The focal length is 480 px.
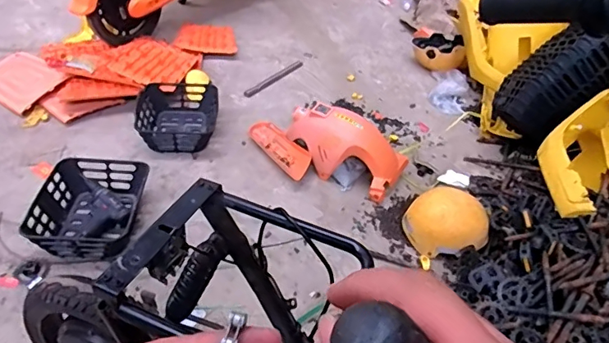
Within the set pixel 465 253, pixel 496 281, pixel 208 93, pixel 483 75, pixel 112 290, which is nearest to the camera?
pixel 112 290

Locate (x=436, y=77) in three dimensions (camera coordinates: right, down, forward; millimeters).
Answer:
(704, -502, 2578)

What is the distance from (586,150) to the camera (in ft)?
5.385

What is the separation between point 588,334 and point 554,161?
0.481m

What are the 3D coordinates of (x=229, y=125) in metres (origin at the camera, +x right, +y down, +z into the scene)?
(-0.309, -0.188, 1.987)

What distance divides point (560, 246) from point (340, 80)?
141.0 cm

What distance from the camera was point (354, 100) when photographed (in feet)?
7.538

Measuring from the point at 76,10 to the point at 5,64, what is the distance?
0.388 metres

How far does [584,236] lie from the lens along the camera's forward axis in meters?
1.396

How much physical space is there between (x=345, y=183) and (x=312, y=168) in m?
0.134

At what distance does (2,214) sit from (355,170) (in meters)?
1.152

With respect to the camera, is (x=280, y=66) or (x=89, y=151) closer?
(x=89, y=151)

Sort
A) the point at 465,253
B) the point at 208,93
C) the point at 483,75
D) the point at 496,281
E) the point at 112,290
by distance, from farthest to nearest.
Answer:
1. the point at 483,75
2. the point at 208,93
3. the point at 465,253
4. the point at 496,281
5. the point at 112,290

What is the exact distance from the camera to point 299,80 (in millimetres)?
2405

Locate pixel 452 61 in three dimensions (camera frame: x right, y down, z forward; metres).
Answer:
(0.766, -0.566, 2.493)

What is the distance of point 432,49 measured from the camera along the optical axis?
2525 mm

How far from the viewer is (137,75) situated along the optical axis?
79.76 inches

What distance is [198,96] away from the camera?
6.887 ft

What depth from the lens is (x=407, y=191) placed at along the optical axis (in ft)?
5.824

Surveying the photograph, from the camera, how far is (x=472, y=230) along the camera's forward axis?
1482 mm

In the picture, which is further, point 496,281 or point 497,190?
point 497,190

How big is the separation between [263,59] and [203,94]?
0.552m

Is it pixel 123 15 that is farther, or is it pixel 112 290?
pixel 123 15
